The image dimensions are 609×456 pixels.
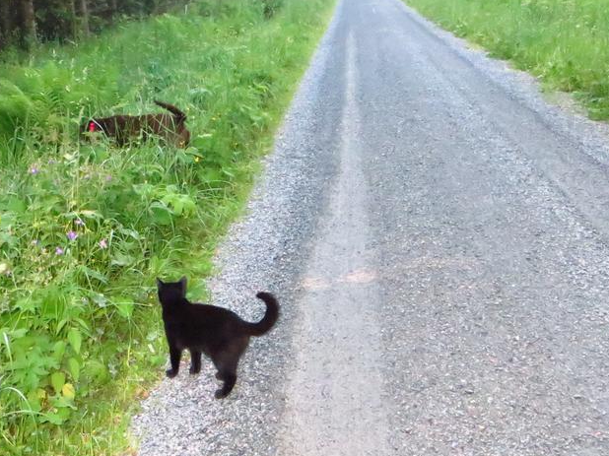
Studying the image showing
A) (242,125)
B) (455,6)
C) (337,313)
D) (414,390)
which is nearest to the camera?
(414,390)

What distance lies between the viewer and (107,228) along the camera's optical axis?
4.28 metres

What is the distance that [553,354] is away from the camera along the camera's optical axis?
348 centimetres

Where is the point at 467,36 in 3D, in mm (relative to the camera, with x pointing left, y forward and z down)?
(-4543, 16526, -5405)

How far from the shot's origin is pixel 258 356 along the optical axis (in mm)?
3589

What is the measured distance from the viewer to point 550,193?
5.73 m

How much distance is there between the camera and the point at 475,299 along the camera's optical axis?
4050 mm

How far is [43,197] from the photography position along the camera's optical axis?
429 cm

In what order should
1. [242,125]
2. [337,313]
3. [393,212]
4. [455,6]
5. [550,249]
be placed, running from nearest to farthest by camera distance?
[337,313] → [550,249] → [393,212] → [242,125] → [455,6]

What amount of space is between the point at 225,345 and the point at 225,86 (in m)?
6.36

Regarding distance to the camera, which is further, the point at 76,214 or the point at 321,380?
the point at 76,214

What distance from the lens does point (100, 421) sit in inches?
120

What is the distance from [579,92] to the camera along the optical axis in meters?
9.28

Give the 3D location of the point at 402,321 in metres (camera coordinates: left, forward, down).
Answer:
(-0.61, 3.84, 0.58)

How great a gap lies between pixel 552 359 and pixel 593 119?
18.7 feet

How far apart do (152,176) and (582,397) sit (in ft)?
12.4

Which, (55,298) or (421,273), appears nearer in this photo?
(55,298)

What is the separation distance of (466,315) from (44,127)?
4545 millimetres

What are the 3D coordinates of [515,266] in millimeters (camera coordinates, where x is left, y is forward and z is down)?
(-1515, 4457, 264)

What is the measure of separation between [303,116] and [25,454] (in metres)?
7.26

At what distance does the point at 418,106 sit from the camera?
9.31 meters

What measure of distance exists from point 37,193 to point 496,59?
11349mm

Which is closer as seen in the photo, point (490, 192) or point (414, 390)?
point (414, 390)
